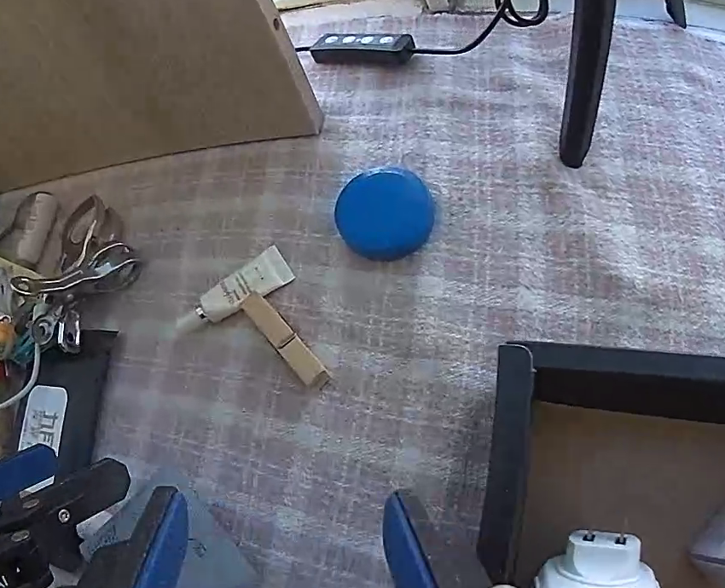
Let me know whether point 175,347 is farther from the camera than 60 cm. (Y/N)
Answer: N.
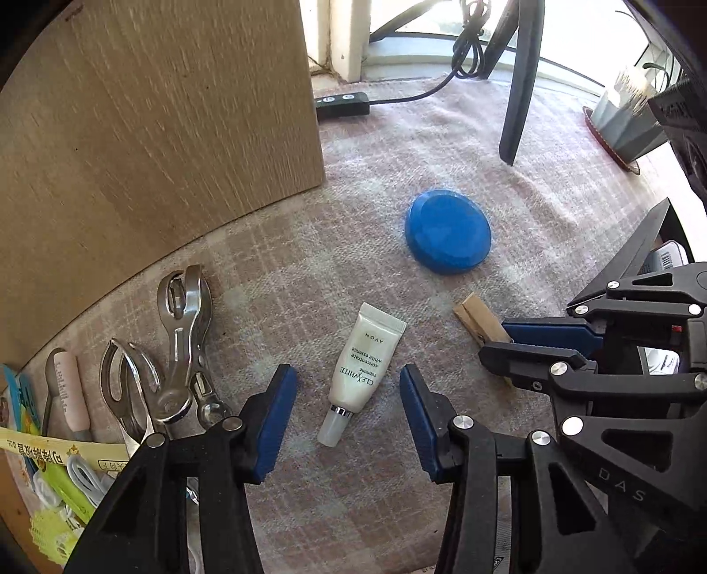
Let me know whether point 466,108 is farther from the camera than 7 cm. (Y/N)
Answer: Y.
